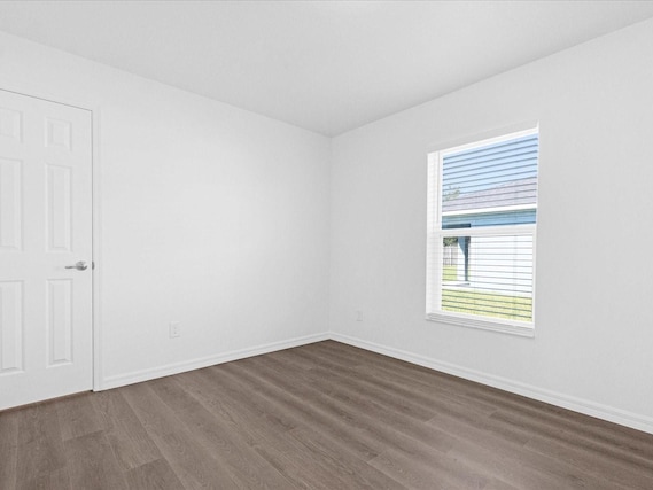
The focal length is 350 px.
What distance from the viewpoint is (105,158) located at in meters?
2.88

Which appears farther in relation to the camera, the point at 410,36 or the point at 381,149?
the point at 381,149

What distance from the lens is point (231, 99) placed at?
349 centimetres

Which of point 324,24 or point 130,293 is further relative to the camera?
point 130,293

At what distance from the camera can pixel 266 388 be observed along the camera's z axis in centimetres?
287

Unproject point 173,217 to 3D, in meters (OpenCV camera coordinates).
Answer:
(-1.37, -0.25, 3.26)

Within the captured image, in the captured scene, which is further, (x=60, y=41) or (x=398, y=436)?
(x=60, y=41)

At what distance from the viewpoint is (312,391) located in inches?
110

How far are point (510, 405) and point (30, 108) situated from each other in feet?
13.2

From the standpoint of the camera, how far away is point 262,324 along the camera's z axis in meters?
3.89

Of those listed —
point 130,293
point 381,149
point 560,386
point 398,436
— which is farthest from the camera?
point 381,149

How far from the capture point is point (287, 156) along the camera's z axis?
4.11m

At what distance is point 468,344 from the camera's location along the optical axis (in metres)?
3.04

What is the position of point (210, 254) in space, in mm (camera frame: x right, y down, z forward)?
(-1124, 89, 3499)

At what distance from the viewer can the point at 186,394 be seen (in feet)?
9.08

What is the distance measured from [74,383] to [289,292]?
6.86ft

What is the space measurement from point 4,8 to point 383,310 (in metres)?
3.74

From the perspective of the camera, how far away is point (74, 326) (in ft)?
9.11

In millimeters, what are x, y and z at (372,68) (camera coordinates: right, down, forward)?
(371, -1416, 2827)

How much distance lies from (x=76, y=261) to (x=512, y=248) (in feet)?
11.2

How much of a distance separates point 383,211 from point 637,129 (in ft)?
7.18

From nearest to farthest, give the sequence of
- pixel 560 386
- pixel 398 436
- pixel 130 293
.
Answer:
1. pixel 398 436
2. pixel 560 386
3. pixel 130 293

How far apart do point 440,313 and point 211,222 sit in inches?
93.3
